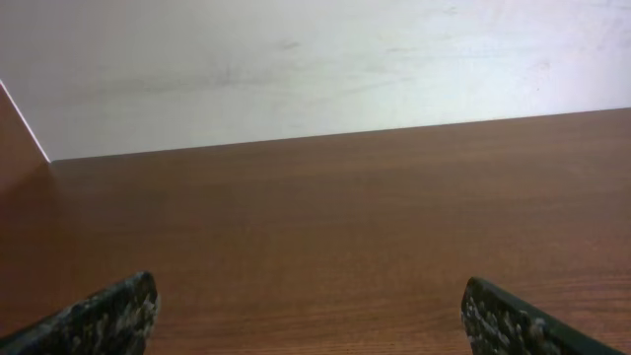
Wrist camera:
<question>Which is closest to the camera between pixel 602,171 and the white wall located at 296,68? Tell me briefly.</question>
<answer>Pixel 602,171, I think.</answer>
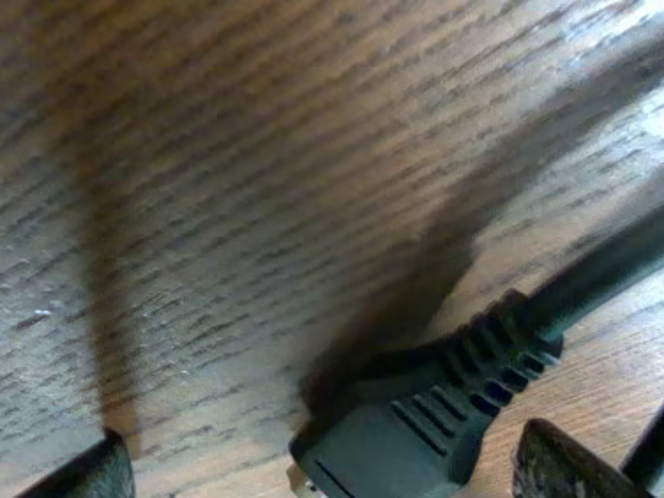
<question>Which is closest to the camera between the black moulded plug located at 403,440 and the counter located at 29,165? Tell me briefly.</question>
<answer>The counter, I think.</answer>
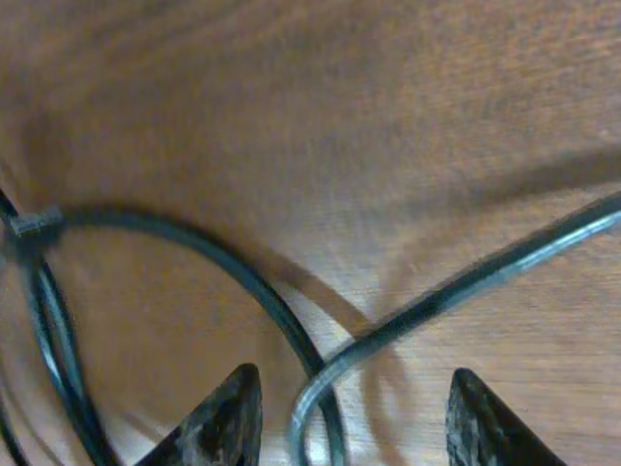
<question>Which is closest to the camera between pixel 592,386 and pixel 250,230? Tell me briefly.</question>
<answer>Pixel 592,386, I think.</answer>
